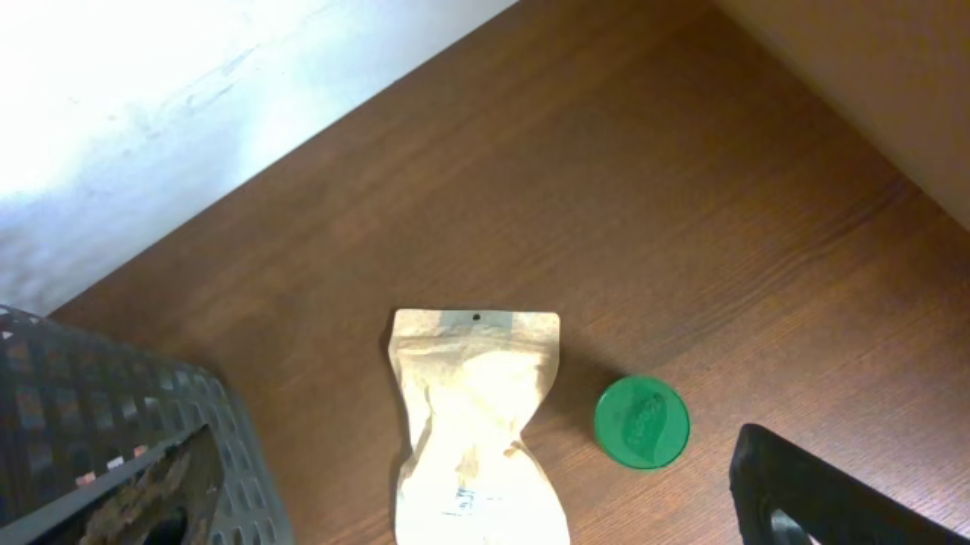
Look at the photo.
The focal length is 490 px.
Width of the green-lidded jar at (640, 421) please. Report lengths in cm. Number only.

6.5

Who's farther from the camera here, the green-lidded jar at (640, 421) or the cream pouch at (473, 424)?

cream pouch

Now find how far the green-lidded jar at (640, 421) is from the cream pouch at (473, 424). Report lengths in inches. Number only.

5.3

